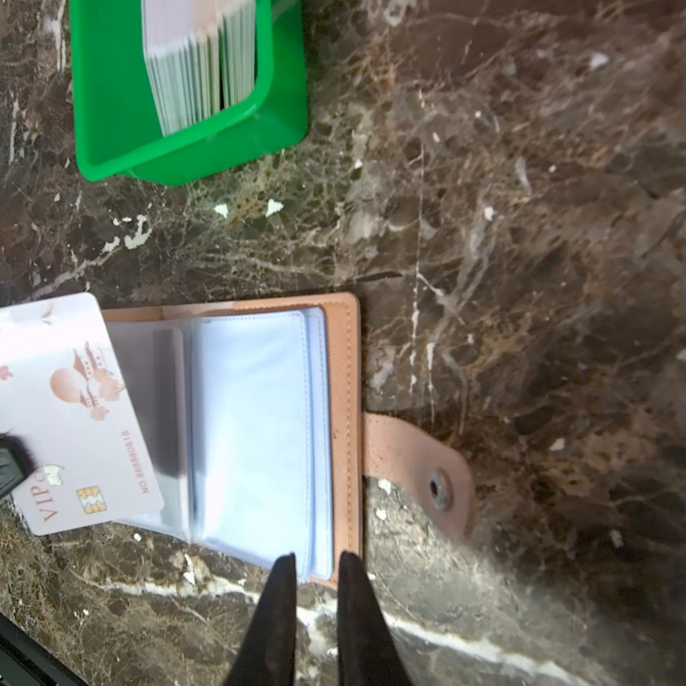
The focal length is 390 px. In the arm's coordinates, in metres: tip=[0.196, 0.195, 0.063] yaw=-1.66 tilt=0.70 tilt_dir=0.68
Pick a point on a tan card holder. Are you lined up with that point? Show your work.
Tan card holder: at (380, 446)
Where the gripper would land, going straight down: (382, 505)
Gap right in the image ≈ 0.000 m
Gap up in the image ≈ 0.021 m
Image right, in the arm's axes = (cos(yaw), sin(yaw)) = (cos(-1.66), sin(-1.66)) = (-0.089, -0.996)
Image up, in the arm's axes = (-sin(yaw), cos(yaw)) = (0.996, -0.089)
Move = gap right × image right + gap up × image up = 0.000 × (-0.089, -0.996) + 0.021 × (0.996, -0.089) = (0.021, -0.002) m
New position = tip + move = (0.196, 0.195) + (0.021, -0.002) = (0.217, 0.193) m
Distance to move = √(0.021² + (-0.002)²) = 0.021 m
Lined up (within 0.02 m)? 0.021 ≥ 0.02, so no
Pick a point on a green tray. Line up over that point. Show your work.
Green tray: at (273, 130)
Where the gripper would land, going straight down: (382, 505)
Gap right in the image ≈ -0.032 m
Gap up in the image ≈ 0.126 m
Image right, in the arm's axes = (cos(yaw), sin(yaw)) = (cos(-1.66), sin(-1.66)) = (-0.089, -0.996)
Image up, in the arm's axes = (-sin(yaw), cos(yaw)) = (0.996, -0.089)
Move = gap right × image right + gap up × image up = -0.032 × (-0.089, -0.996) + 0.126 × (0.996, -0.089) = (0.128, 0.021) m
New position = tip + move = (0.196, 0.195) + (0.128, 0.021) = (0.324, 0.216) m
Distance to move = √(0.128² + 0.021²) = 0.130 m
Lined up before moving (within 0.02 m)? 0.130 ≥ 0.02, so no
